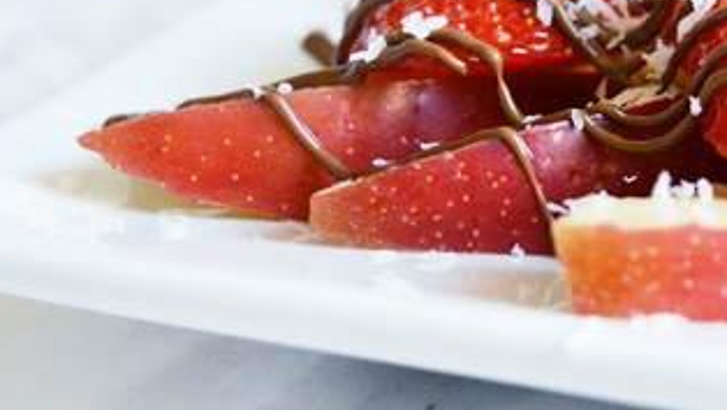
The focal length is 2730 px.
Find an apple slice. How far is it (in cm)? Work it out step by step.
Location: (306, 133)
Edges: (84, 147), (589, 91)
Span in the image = √((589 - 84)² + (147 - 91)²) = 508 px
Physical span ≈ 4.9 cm
Distance = focal length · physical span / span in the image = 2730 · 4.9 / 508 = 26.3 cm
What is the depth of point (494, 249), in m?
0.25
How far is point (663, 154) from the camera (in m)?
0.25
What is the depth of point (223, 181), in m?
0.26
